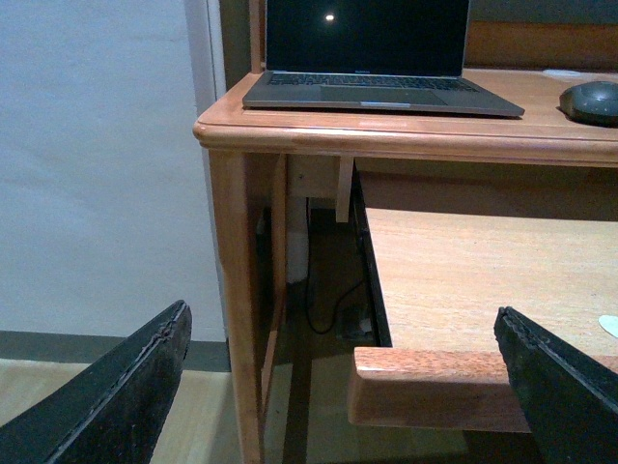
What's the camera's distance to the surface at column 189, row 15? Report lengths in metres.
0.57
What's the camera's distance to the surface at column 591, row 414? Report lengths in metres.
0.07
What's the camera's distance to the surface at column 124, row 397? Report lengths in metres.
0.07
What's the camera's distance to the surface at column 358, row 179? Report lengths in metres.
0.43
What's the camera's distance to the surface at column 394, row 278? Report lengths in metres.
0.29
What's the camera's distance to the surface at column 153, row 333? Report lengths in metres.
0.08
